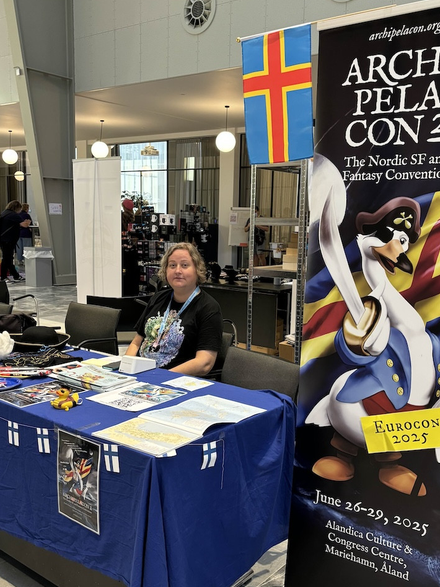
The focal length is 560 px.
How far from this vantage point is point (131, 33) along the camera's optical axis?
9068 mm

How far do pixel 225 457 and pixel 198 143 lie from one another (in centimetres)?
1379

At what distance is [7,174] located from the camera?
20125 mm

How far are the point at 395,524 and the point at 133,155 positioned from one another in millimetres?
15885

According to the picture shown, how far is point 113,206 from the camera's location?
6.28 meters

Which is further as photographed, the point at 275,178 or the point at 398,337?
the point at 275,178

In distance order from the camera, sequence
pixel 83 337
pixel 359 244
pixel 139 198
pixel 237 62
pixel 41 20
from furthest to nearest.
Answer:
pixel 139 198 > pixel 41 20 > pixel 237 62 > pixel 83 337 > pixel 359 244

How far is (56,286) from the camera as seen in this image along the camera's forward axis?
442 inches

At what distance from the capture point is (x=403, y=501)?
188cm

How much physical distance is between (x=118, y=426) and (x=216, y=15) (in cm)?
746

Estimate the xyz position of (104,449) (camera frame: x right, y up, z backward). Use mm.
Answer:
(-361, -487, -1757)

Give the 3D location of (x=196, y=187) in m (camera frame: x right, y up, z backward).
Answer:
(-0.63, 2.81, -15.03)

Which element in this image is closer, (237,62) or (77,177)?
(77,177)

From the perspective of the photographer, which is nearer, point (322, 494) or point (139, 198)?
point (322, 494)

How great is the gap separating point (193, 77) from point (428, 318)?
7621mm

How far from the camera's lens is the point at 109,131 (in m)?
15.5

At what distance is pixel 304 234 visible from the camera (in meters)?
3.84

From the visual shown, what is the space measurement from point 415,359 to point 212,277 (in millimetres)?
5529

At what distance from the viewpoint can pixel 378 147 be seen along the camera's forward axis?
1.90 metres

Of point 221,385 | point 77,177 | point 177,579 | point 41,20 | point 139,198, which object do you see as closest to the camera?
point 177,579

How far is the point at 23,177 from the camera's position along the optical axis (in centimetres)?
1711

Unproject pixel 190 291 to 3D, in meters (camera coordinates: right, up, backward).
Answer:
(-0.16, 0.01, -3.11)

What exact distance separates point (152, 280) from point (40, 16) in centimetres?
519
